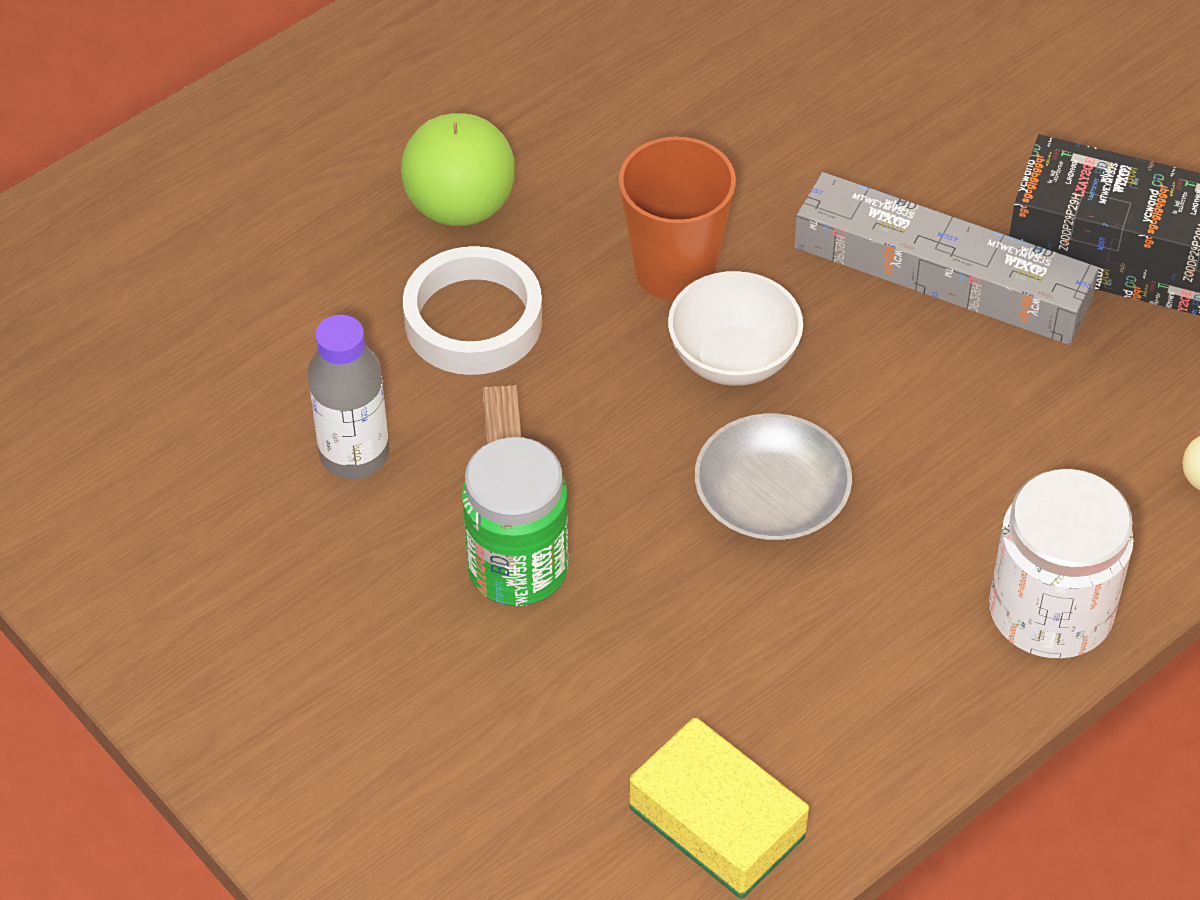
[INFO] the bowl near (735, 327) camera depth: 1.9 meters
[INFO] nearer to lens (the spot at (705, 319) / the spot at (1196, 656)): The spot at (705, 319)
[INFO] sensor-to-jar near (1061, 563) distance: 1.7 meters
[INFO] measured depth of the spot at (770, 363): 1.9 meters
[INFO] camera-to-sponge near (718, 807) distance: 1.7 meters
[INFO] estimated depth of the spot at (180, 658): 1.8 meters
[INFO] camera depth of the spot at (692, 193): 1.9 meters
